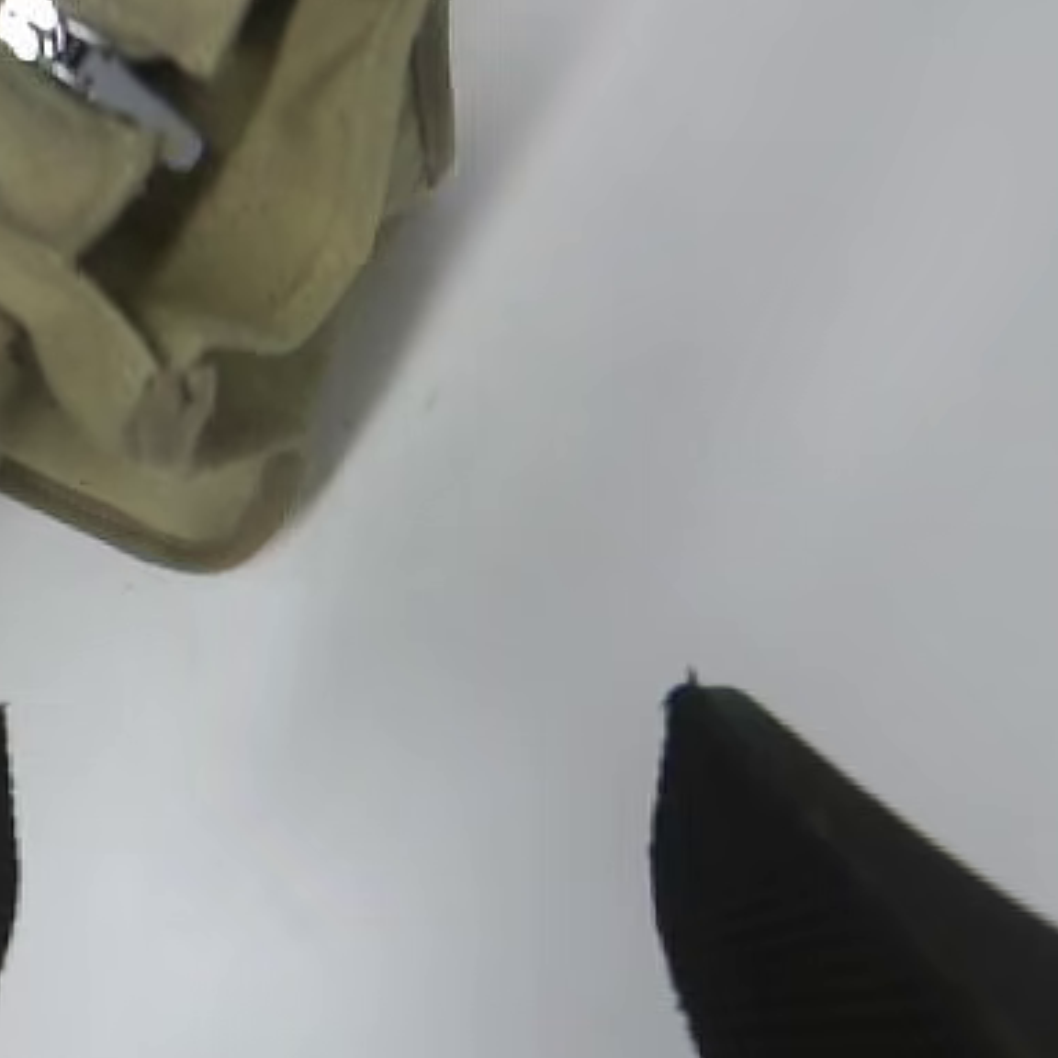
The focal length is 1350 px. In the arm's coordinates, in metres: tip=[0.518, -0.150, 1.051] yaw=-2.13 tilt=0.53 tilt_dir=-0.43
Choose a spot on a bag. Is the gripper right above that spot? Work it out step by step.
Bag: pixel (17, 199)
Where the gripper would land: (391, 701)
Error right in the picture ≈ -0.059 m
Error up in the picture ≈ 0.090 m
Picture right, in the arm's axes = (cos(yaw), sin(yaw)) = (cos(-2.13), sin(-2.13)) = (-0.531, -0.848)
Picture up, in the arm's axes = (-sin(yaw), cos(yaw)) = (0.848, -0.531)
Move = error right × picture right + error up × picture up = -0.059 × (-0.531, -0.848) + 0.090 × (0.848, -0.531) = (0.108, 0.002) m
Target = tip + move = (0.518, -0.150) + (0.108, 0.002) = (0.626, -0.148) m
Distance to move = √(0.108² + 0.002²) = 0.108 m
Lined up (within 0.02 m)? 0.108 ≥ 0.02, so no
